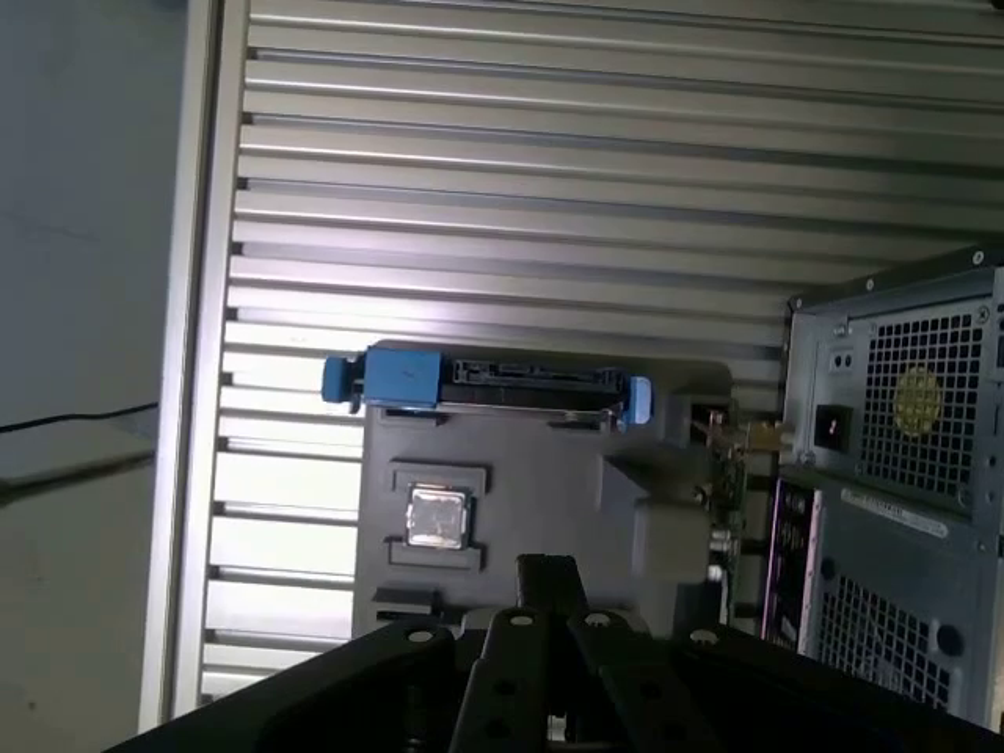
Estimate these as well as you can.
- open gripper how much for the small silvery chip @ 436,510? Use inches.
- 1.3 in
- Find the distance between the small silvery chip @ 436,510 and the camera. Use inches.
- 14.0 in
